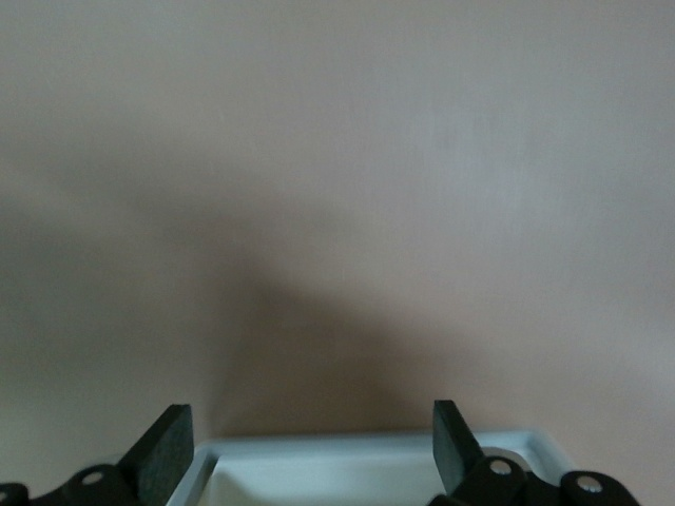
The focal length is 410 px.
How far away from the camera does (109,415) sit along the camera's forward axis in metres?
0.342

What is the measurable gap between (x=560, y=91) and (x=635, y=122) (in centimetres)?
5.9

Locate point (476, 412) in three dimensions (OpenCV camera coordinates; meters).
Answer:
(0.113, 0.129, 0.339)

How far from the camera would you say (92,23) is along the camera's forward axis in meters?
0.272

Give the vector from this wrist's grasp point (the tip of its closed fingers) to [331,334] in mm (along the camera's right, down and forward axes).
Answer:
(3, -1, 159)

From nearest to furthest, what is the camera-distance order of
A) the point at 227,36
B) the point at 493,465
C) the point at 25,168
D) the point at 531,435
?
1. the point at 493,465
2. the point at 227,36
3. the point at 25,168
4. the point at 531,435

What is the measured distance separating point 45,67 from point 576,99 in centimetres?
36.6

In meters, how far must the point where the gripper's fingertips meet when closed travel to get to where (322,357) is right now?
0.165

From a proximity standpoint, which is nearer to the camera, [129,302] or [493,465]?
[493,465]

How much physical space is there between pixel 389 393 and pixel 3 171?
1.105 feet

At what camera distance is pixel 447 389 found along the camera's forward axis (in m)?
0.334

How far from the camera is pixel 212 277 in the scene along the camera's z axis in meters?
0.313

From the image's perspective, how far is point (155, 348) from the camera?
12.87 inches

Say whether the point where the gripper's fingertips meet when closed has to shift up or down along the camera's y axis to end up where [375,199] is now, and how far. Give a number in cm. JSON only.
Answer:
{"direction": "up", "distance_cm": 10.4}

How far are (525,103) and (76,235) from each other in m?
0.341

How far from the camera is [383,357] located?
32.8 centimetres

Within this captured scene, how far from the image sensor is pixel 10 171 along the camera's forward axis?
0.967 ft

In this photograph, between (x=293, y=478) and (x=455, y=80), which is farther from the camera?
(x=293, y=478)

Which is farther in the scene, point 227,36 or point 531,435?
point 531,435

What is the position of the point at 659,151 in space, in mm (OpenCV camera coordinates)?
(227, -76, 289)

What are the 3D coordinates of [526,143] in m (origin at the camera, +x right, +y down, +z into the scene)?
(0.132, -0.081, 0.288)

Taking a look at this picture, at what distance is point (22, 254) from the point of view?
30.9 cm

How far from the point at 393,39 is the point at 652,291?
0.271 meters

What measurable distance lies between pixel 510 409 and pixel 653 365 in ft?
0.389

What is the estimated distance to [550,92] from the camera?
280mm

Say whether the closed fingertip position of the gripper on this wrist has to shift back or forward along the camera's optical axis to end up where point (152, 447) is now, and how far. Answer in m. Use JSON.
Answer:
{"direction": "back", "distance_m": 0.046}

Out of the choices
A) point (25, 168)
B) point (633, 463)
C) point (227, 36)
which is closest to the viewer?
point (227, 36)
